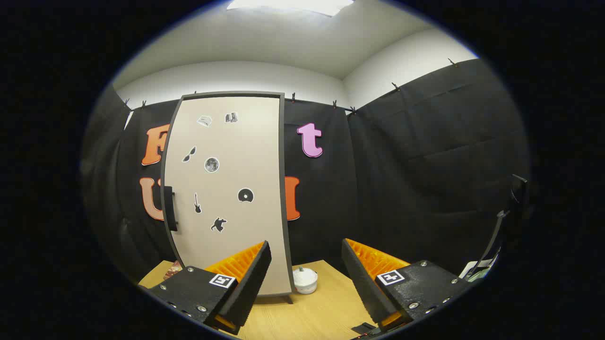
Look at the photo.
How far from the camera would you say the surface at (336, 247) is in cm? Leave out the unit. 104.9
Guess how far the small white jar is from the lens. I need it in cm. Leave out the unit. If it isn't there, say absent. 50.6
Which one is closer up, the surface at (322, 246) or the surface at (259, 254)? surface at (259, 254)
